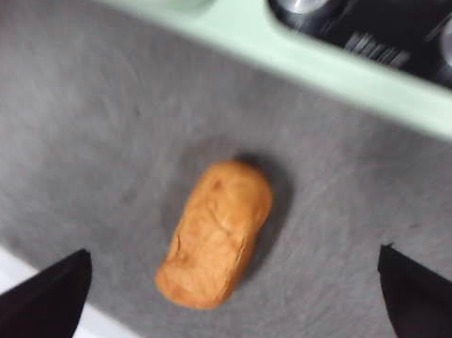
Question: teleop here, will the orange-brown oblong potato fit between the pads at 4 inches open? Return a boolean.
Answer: True

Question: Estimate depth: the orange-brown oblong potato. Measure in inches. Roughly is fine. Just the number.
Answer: 9

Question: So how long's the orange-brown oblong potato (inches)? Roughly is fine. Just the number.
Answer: 4

